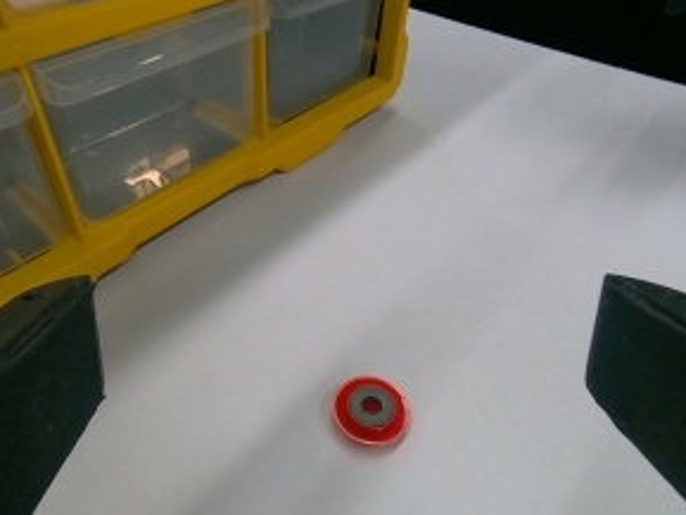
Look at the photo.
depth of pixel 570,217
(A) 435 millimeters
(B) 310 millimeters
B
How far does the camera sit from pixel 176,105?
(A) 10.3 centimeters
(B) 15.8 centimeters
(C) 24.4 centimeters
C
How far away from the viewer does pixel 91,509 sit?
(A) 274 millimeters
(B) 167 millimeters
B
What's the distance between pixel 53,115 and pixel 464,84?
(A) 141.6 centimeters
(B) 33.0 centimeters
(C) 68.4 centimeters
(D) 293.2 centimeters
B
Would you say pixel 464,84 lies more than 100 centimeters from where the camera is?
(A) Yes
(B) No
B
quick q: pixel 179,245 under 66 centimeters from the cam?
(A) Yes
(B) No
A
